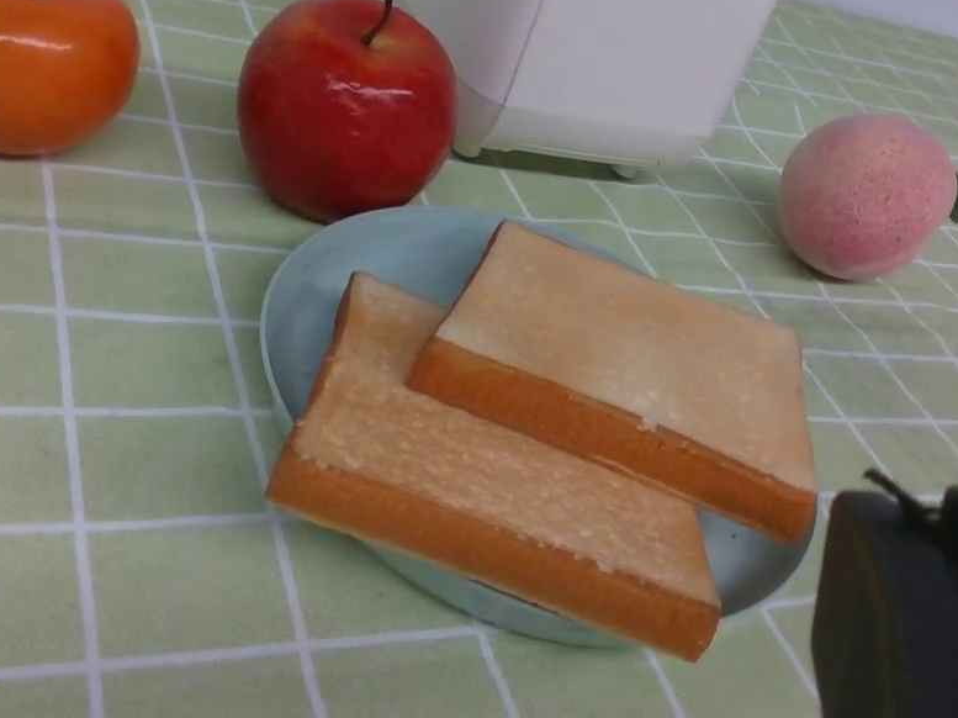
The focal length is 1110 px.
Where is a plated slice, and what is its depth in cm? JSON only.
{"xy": [409, 475], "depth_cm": 25.2}
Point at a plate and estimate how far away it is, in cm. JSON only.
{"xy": [414, 244], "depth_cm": 39.5}
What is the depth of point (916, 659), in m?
0.09
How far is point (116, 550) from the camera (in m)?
0.27
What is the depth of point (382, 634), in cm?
27.9
